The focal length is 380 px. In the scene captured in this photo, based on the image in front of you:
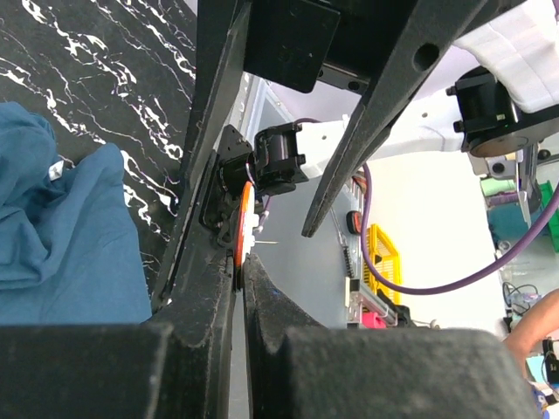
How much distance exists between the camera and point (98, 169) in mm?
353

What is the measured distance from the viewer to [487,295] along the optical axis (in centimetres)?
219.0

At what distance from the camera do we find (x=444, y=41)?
13.5 cm

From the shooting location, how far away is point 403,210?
214.0 centimetres

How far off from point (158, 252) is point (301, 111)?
51.7 centimetres

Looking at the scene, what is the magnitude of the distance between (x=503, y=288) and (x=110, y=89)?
8.369 feet

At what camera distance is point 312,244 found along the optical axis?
2.655 ft

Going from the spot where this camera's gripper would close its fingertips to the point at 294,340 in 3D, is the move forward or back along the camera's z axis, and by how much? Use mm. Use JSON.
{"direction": "back", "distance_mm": 114}

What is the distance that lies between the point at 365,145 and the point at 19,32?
1.326 ft

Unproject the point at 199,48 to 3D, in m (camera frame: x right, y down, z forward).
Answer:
(-0.031, -0.062, 0.144)

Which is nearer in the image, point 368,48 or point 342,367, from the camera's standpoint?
point 342,367

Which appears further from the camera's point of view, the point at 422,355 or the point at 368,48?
the point at 368,48

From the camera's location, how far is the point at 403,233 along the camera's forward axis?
2.071 meters

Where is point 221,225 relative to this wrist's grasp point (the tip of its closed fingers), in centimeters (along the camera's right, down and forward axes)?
(-7.1, 0.5, 41.1)

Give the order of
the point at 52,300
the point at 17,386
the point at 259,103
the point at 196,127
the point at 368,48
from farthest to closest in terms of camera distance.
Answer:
the point at 259,103
the point at 52,300
the point at 368,48
the point at 196,127
the point at 17,386

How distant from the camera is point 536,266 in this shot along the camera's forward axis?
94.37 inches

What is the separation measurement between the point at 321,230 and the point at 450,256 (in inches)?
63.31

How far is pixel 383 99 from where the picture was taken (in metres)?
0.145

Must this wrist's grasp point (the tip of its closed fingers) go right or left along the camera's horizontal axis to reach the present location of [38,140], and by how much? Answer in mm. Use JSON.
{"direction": "left", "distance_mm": 156}

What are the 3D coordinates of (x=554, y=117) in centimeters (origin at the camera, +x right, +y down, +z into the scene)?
(26.4, -8.9, 38.8)

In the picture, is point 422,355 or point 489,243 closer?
point 422,355

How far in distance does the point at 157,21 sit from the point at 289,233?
0.431 metres

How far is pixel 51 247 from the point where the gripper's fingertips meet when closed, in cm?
22.0

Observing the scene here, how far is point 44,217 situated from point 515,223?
2.676 m

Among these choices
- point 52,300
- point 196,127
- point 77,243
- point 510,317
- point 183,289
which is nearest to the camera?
point 196,127

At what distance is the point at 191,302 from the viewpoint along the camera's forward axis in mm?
89

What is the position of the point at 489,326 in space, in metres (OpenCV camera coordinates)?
(1.089, 0.609, 2.060)
